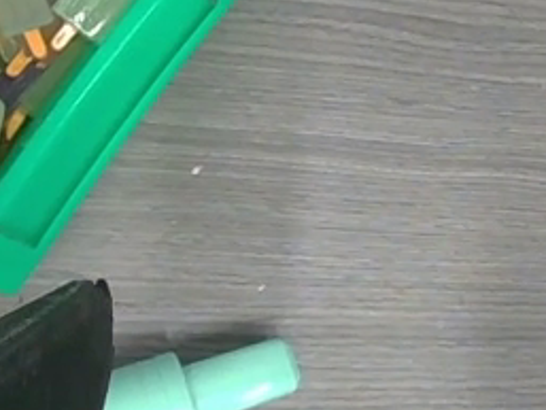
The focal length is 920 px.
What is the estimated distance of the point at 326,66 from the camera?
319mm

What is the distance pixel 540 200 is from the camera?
1.108 feet

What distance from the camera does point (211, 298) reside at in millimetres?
315

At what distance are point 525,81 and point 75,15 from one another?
0.163 meters

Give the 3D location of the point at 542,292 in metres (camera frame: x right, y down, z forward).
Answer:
(0.103, 0.033, 0.340)

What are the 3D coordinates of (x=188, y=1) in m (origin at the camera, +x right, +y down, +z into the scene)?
(-0.024, -0.059, 0.270)

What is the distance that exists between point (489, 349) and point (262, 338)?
0.283 feet

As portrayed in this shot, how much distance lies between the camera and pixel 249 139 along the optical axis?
0.315 meters

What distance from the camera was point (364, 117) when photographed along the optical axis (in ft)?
1.059

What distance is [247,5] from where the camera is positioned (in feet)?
1.026

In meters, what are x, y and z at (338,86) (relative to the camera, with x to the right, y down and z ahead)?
(0.024, -0.042, 0.320)

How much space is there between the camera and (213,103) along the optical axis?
31.2cm

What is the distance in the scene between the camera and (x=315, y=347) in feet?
1.060

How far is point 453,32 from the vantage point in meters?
0.328
